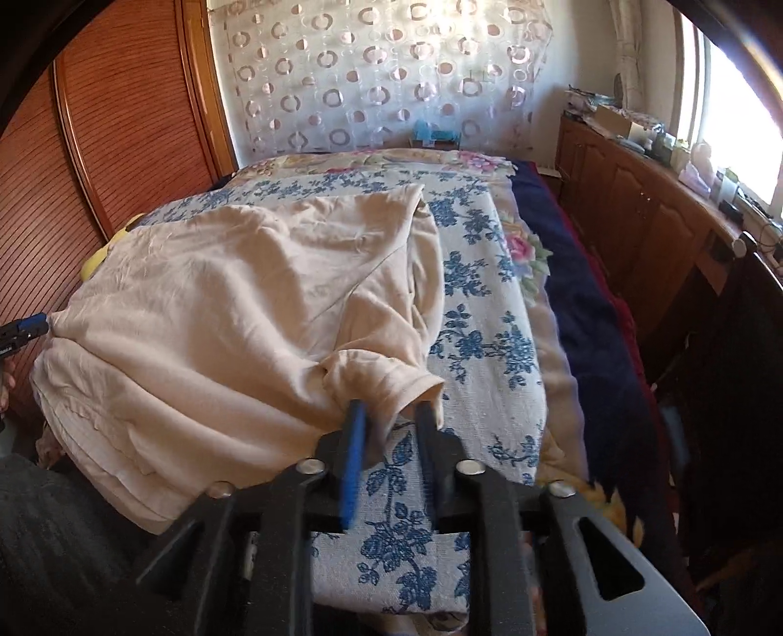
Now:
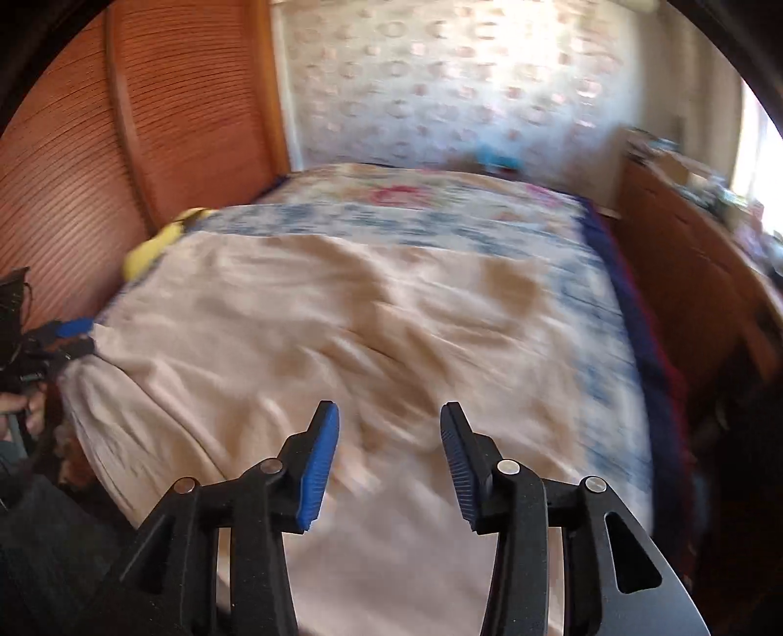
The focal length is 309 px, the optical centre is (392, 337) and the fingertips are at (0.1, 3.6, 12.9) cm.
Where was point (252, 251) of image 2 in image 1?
[180, 231]
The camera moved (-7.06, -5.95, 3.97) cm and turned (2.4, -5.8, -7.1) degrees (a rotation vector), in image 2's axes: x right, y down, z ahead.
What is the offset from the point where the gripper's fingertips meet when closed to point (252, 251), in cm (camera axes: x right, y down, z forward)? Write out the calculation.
Same point in image 1: (180, 231)
Lens distortion: too large to triangulate
Estimated depth ≈ 29.7 cm
Right of the camera ≈ -14.9 cm
Down from the camera ≈ -9.2 cm
Offset = (right, down, depth) - fingertips = (-14.9, -9.2, 29.7) - (0.1, 3.6, 12.9) = (-15.0, -12.8, 16.8) cm
Between the fingers? no
